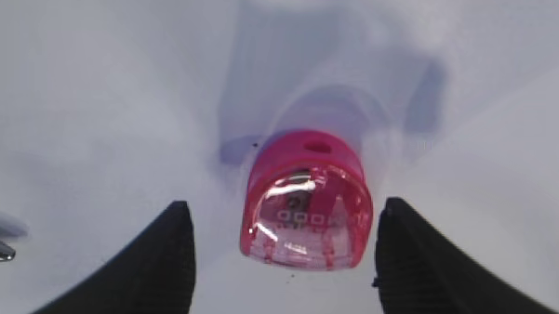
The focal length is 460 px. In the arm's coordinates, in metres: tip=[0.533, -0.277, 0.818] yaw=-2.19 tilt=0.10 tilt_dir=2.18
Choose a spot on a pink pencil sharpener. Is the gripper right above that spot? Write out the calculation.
Pink pencil sharpener: at (307, 220)
Spot straight below the gripper: (283, 199)
Gap right in the picture ≈ 0.007 m
Gap up in the picture ≈ -0.008 m
Picture right, in the arm's axes = (cos(yaw), sin(yaw)) = (cos(-2.19), sin(-2.19)) = (-0.580, -0.814)
Picture up, in the arm's axes = (-sin(yaw), cos(yaw)) = (0.814, -0.580)
Move = gap right × picture right + gap up × picture up = 0.007 × (-0.580, -0.814) + (-0.008) × (0.814, -0.580) = (-0.011, -0.001) m
Target = tip + move = (0.533, -0.277) + (-0.011, -0.001) = (0.522, -0.278) m
Distance to move = √((-0.011)² + (-0.001)²) = 0.011 m
Lined up (within 0.02 m)? 0.011 < 0.02, so yes
